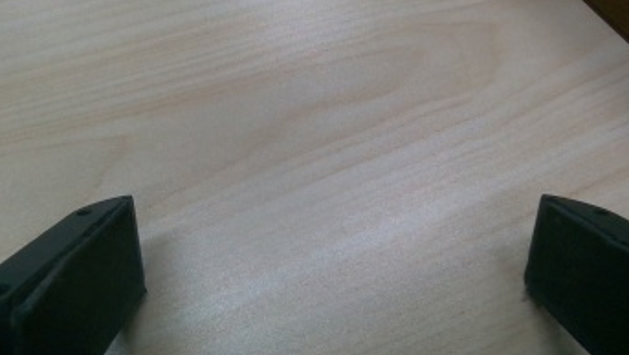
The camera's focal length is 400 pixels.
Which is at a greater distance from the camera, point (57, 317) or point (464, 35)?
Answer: Point (464, 35) is farther.
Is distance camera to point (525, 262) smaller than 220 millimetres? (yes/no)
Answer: yes
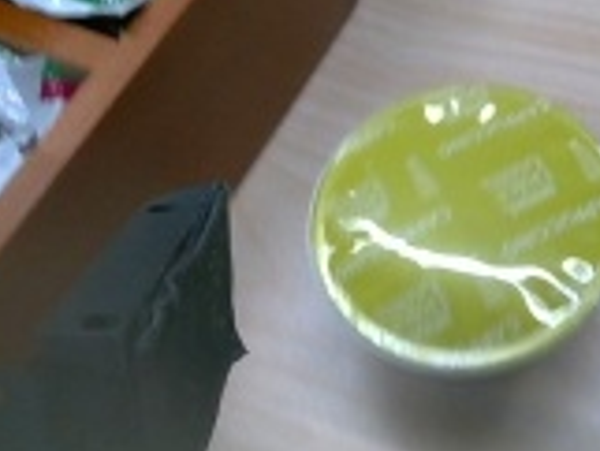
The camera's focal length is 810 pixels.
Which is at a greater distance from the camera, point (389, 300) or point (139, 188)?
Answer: Point (139, 188) is farther.
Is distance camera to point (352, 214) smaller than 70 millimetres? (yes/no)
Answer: no
